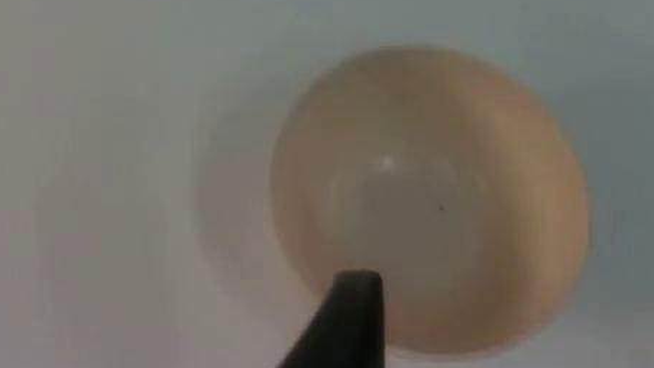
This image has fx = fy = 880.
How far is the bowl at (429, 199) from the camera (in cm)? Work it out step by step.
Actual size ≈ 16.2 cm
Opposite edges: (292, 109), (572, 288)
Apparent size = √((572 − 292)² + (288 − 109)²) = 332 px
Depth = focal length × actual size ÷ apparent size = 880 × 16.2 ÷ 332 = 42.9 cm
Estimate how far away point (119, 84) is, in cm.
44.8
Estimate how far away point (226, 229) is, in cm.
42.7
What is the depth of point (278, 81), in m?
0.471
